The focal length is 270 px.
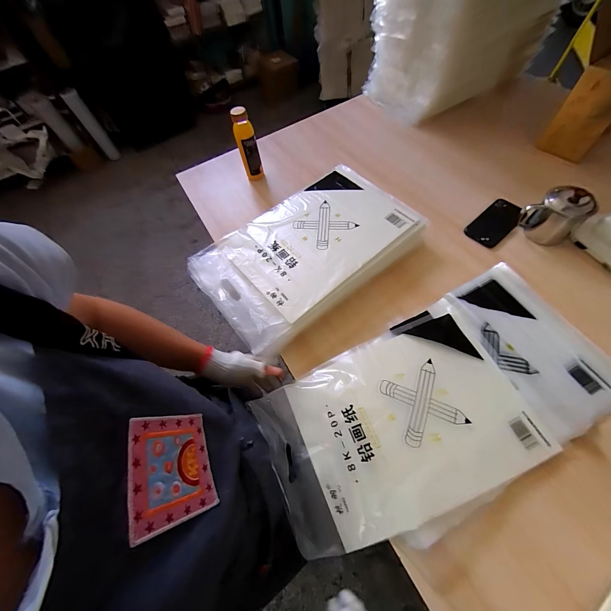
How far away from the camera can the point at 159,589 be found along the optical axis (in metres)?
0.18

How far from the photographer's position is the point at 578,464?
1.367 ft

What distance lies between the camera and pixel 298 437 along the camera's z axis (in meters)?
0.47

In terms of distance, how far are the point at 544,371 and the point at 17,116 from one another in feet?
9.31

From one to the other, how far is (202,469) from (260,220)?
1.714ft

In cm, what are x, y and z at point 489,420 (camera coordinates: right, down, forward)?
(29.3, 18.4, 43.5)

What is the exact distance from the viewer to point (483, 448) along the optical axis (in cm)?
41.5

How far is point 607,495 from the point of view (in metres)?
0.40

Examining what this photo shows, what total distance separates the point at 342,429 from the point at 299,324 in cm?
19.6

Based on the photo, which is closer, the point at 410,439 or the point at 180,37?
the point at 410,439

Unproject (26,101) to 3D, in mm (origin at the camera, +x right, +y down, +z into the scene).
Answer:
(-1698, -1242, 1660)

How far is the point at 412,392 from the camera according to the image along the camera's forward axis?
454mm

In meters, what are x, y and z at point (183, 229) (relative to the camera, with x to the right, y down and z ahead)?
(-0.756, -0.469, 1.690)

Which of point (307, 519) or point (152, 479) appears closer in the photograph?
point (152, 479)

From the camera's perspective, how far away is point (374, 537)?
1.305 ft

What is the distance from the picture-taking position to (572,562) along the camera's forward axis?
1.190ft

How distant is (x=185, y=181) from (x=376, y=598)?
148.4 centimetres

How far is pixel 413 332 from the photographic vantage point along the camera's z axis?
511 mm

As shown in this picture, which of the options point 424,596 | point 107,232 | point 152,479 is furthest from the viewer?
point 107,232

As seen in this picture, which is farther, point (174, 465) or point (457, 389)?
point (457, 389)

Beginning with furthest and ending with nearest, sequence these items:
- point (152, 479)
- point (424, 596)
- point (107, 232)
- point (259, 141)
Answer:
point (107, 232) → point (259, 141) → point (424, 596) → point (152, 479)

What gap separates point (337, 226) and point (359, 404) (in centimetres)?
37.5

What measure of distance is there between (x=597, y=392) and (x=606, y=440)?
7.1cm
